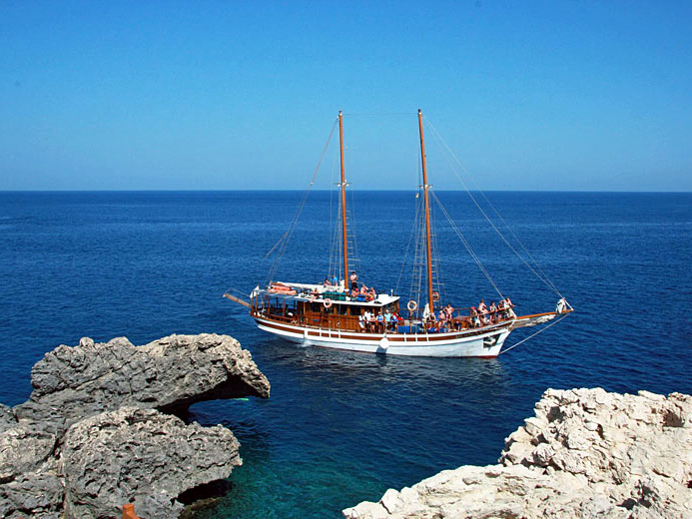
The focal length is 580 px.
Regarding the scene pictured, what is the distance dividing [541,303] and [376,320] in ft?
68.7

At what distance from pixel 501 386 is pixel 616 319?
66.2 feet

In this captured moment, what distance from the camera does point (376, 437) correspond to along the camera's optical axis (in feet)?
94.8

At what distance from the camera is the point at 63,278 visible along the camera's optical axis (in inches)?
2720

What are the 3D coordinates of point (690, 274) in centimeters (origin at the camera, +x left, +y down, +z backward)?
(-4212, 190, -7054)

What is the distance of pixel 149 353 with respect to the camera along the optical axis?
80.0 ft

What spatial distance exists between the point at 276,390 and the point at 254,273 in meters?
39.8

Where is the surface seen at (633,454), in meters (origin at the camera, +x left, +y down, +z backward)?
(-7.34, 4.98, -14.75)

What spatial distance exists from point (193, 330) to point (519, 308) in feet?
96.5

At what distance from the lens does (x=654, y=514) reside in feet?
35.9

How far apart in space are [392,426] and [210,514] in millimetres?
11351

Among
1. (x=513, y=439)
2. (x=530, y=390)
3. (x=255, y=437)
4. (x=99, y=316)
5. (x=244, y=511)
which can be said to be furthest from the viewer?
(x=99, y=316)

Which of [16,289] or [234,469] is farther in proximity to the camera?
[16,289]

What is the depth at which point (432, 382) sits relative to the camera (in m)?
37.3

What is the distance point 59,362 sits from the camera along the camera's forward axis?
75.5 feet

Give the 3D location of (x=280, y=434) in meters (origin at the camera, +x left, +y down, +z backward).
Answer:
(3.25, 8.67, -28.99)

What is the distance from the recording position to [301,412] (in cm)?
3200

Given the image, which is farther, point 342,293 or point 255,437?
point 342,293

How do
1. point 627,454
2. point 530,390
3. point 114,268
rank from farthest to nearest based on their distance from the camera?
point 114,268
point 530,390
point 627,454

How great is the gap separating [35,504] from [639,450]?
56.5ft

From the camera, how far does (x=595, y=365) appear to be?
3905cm

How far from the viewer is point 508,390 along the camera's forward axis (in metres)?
35.5
